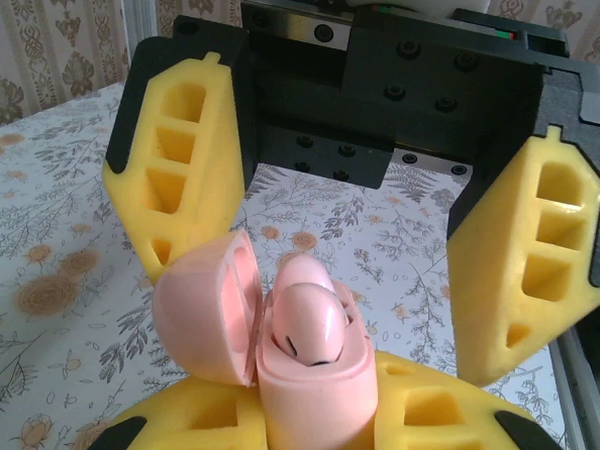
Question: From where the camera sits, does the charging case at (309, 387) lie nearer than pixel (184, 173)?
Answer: yes

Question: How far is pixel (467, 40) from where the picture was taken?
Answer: Its depth is about 10.6 centimeters.

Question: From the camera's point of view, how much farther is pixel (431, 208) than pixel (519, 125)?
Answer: 42.2 centimeters farther.

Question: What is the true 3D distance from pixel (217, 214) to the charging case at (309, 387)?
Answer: roughly 6.9 centimeters

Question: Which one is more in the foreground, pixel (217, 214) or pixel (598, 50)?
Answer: Pixel (217, 214) is closer.

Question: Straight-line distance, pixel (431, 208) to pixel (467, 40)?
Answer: 44.2 centimeters

